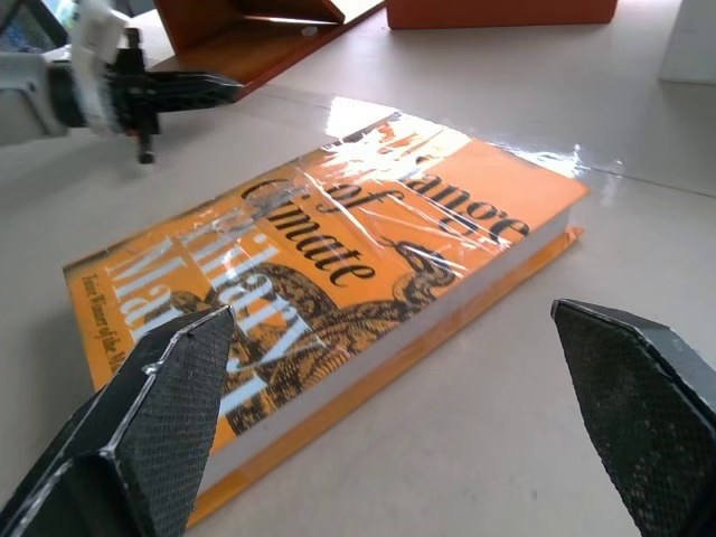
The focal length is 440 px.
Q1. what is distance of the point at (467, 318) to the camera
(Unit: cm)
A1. I'd say 20 cm.

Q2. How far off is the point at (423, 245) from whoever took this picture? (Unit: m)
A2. It's roughly 0.20 m from the lens.

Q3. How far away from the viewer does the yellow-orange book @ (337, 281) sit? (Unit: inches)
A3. Maybe 7 in.

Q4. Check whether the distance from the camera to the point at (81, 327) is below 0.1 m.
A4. no

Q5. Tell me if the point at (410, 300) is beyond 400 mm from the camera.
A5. no

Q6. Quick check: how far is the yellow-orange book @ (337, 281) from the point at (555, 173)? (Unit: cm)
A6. About 12 cm, straight-line.

